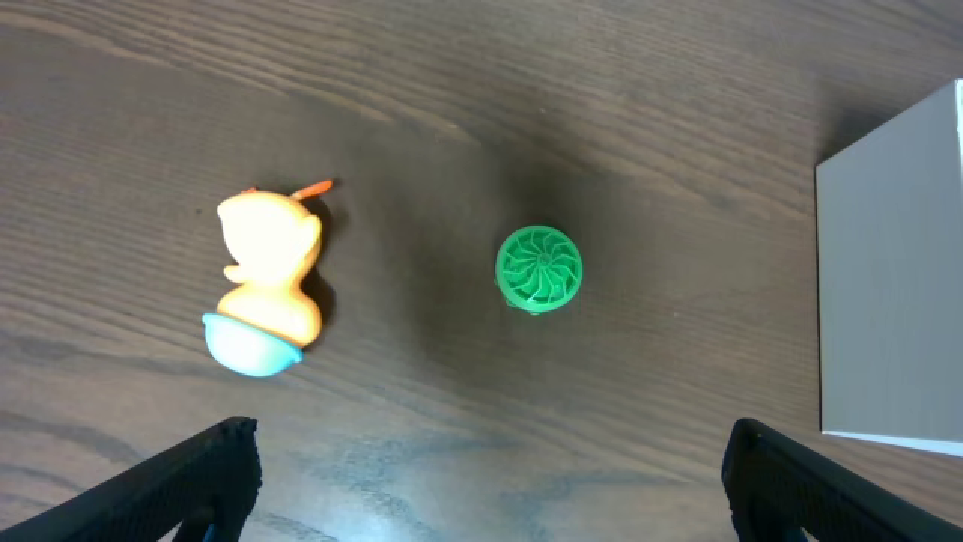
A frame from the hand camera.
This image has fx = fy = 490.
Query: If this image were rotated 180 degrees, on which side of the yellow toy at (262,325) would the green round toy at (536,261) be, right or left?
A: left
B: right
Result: A
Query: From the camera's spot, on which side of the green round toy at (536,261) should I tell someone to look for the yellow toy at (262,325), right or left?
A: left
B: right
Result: A
